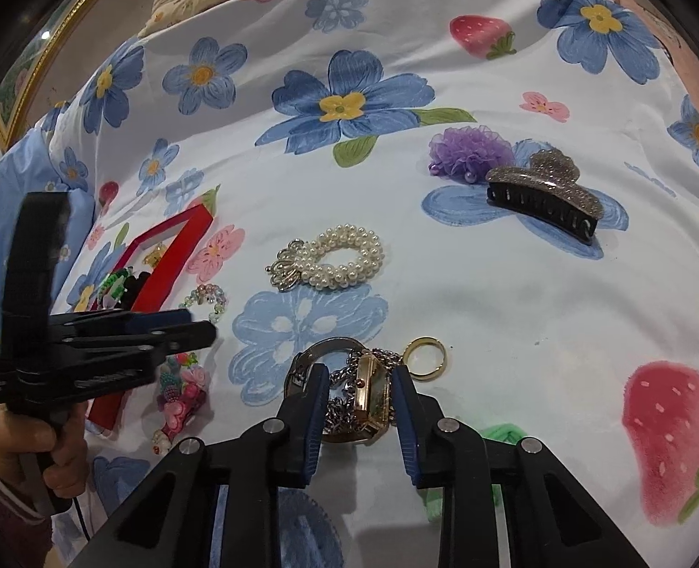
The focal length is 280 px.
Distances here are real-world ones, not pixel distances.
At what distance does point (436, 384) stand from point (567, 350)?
75mm

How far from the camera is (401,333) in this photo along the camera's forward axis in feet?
0.50

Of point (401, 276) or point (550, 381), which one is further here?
point (401, 276)

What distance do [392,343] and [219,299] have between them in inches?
6.07

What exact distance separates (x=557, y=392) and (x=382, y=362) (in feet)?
0.30

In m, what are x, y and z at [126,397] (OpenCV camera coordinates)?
(-0.208, 0.101, 0.186)

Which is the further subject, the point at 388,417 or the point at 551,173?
the point at 551,173

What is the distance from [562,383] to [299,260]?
0.19m

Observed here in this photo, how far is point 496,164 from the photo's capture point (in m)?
0.20

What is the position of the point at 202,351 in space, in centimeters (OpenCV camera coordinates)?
(-11.3, 5.0, 19.2)

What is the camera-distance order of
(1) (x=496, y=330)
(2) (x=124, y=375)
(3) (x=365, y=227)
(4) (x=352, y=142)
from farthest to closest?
(4) (x=352, y=142), (3) (x=365, y=227), (1) (x=496, y=330), (2) (x=124, y=375)

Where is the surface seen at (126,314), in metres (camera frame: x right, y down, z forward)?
(-0.173, 0.021, 0.168)

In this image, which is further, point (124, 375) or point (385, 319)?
point (385, 319)

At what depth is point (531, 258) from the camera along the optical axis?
14.7 cm

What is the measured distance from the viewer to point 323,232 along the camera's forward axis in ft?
0.75

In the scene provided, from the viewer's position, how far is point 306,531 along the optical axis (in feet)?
0.28

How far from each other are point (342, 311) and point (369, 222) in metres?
0.08

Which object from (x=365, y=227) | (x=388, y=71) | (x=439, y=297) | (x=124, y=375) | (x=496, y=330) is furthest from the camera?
(x=388, y=71)

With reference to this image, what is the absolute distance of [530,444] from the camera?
6.1 centimetres

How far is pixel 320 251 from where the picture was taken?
21.2cm

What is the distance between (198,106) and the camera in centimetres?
41.9

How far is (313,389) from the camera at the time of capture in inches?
3.77

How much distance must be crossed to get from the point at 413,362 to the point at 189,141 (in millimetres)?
592
